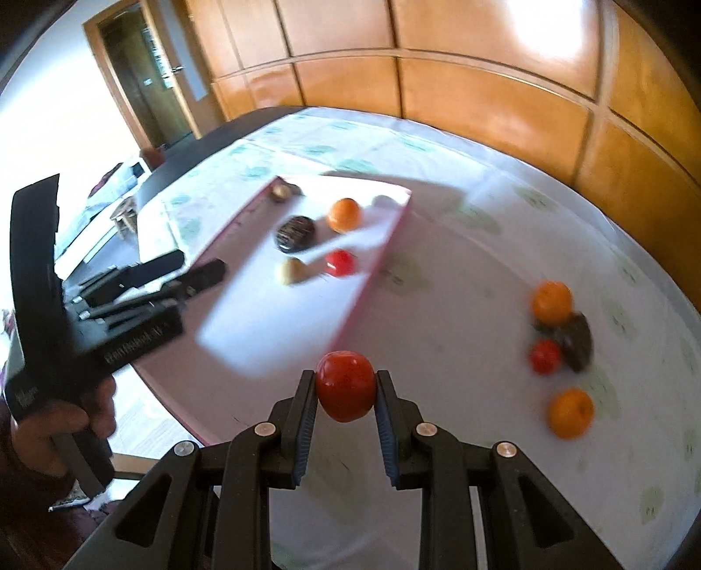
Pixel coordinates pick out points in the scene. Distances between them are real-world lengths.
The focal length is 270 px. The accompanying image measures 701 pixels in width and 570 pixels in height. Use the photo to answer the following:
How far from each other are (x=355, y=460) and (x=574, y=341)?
0.190 m

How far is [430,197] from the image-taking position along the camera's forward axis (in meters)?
0.295

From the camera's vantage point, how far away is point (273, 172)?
39.7 cm

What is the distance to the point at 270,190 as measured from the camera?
0.324 m

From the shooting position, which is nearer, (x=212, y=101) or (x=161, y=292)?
(x=161, y=292)

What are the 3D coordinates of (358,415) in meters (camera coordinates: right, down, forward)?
(0.006, 0.046, 0.107)

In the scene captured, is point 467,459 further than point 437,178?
No

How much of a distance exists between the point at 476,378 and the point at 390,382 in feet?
0.370

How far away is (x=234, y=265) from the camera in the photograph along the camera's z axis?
0.281 metres

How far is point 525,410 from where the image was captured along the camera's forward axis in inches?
6.36

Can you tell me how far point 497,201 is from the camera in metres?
0.279

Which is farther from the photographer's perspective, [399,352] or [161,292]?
[399,352]

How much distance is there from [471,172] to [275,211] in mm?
274

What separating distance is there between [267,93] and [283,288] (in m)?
0.915

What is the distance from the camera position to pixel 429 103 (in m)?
0.395

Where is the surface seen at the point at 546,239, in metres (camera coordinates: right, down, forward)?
(0.232, -0.077, 0.239)

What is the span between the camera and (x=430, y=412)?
17.5 cm

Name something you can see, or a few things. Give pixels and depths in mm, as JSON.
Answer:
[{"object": "red tomato", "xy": [345, 386], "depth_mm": 103}]
